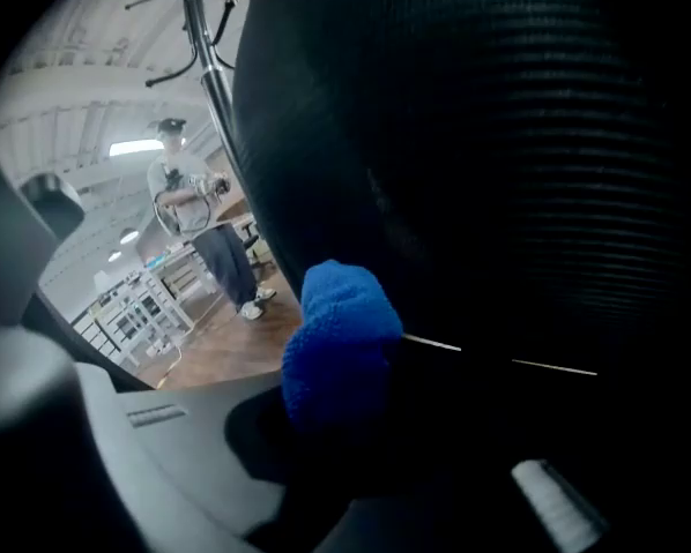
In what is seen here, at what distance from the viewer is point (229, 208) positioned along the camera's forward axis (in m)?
0.47

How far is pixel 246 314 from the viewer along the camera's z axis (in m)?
1.24

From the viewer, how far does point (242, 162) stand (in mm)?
237

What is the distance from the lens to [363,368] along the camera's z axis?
6.6 centimetres
